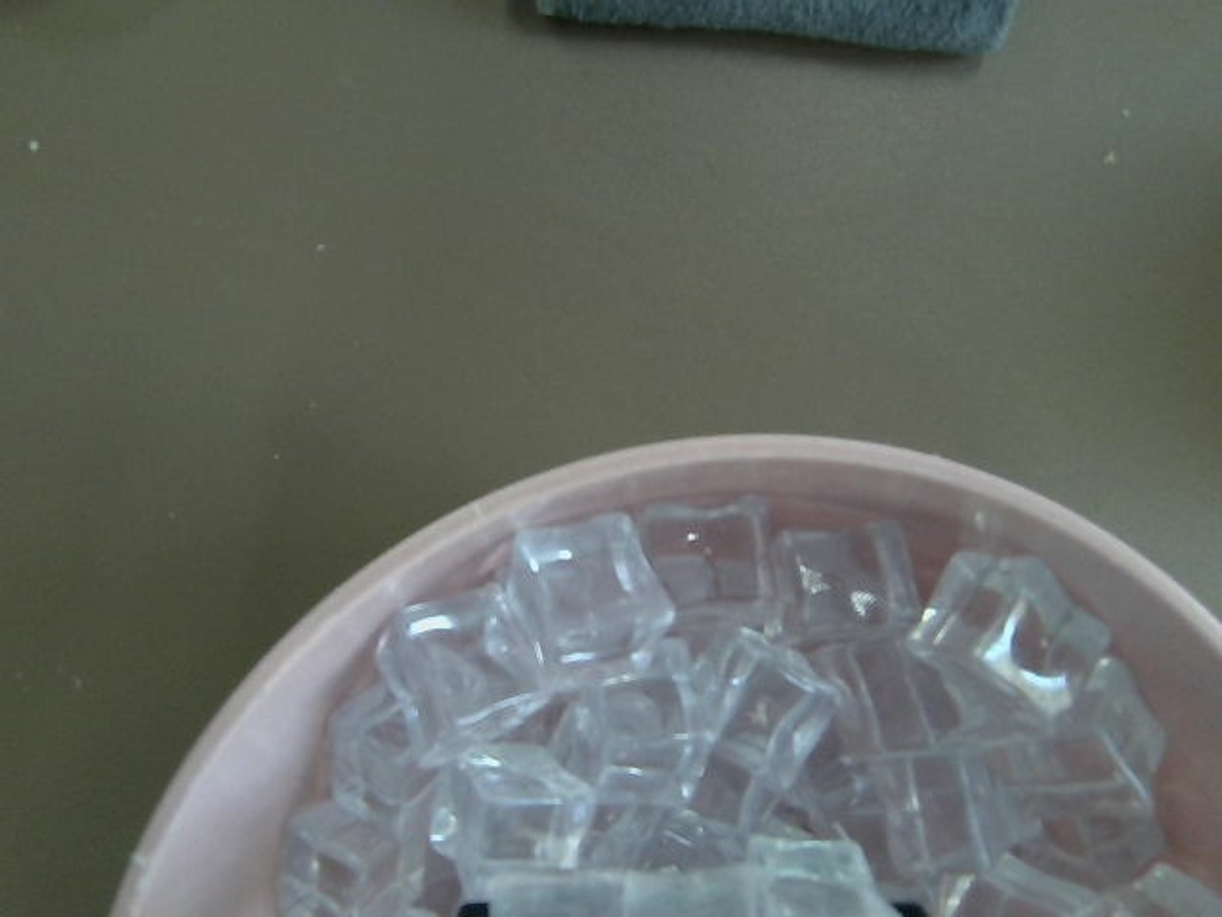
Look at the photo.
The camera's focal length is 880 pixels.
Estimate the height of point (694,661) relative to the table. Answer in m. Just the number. 0.066
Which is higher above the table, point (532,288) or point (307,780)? point (307,780)
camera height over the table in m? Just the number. 0.230
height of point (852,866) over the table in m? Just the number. 0.086
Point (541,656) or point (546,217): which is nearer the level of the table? point (546,217)
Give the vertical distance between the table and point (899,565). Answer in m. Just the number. 0.072
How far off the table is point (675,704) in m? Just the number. 0.067
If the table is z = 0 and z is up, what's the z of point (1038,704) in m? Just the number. 0.078
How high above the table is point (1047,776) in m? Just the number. 0.074
